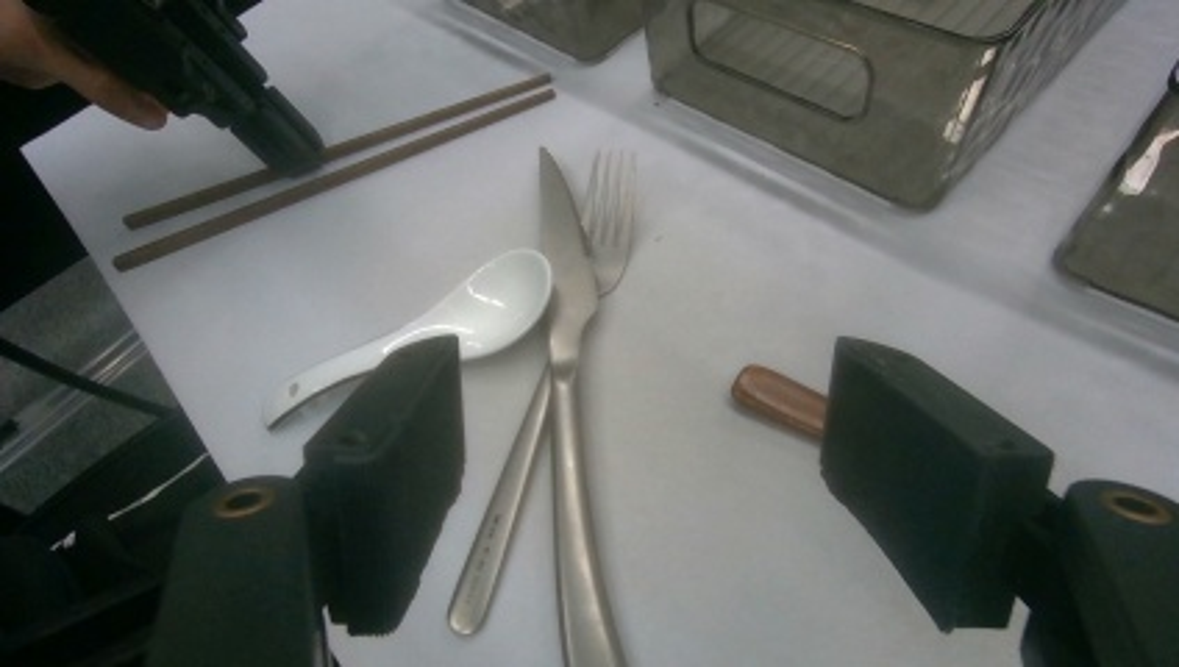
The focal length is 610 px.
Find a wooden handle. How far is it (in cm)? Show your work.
Position in the image: (768, 393)
Edges: (773, 420), (793, 380)
Apparent size = sqrt((793 - 773)^2 + (420 - 380)^2) = 45 px
True size: about 1.5 cm
Depth = focal length * true size / apparent size = 610 * 1.5 / 45 = 20.3 cm
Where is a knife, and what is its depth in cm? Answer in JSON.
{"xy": [565, 243], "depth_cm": 25.6}
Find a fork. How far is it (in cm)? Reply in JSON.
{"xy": [607, 215], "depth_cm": 27.0}
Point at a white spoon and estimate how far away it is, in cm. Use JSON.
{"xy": [493, 307], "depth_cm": 24.2}
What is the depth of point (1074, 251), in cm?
20.7
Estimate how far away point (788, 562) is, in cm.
18.6
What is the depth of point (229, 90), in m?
0.28
